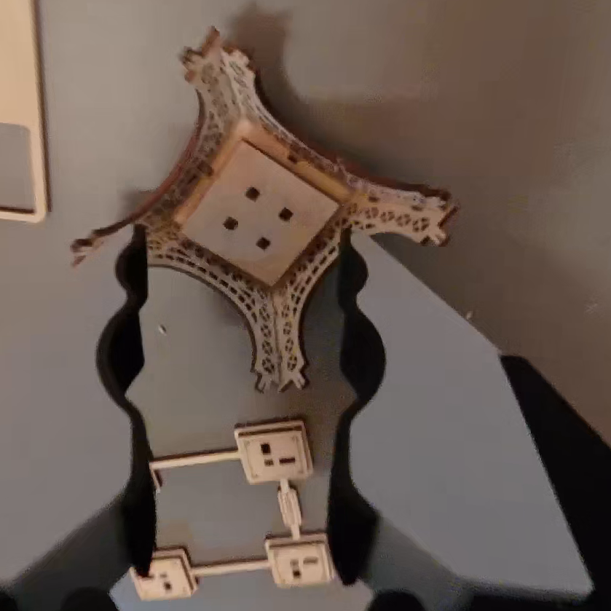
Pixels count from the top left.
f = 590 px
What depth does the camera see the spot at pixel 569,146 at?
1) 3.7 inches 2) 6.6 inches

2)

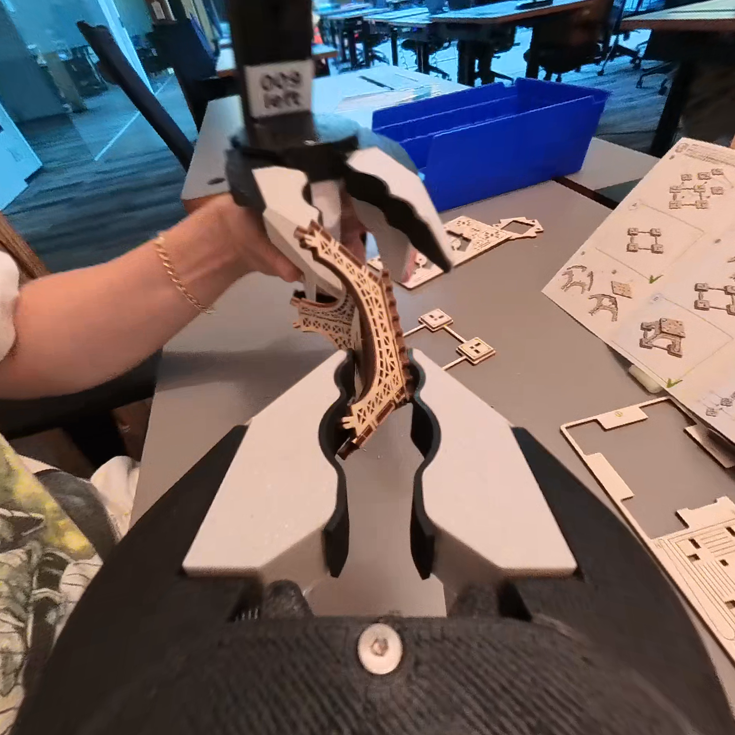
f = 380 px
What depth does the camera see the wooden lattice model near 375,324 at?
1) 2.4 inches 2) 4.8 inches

2)

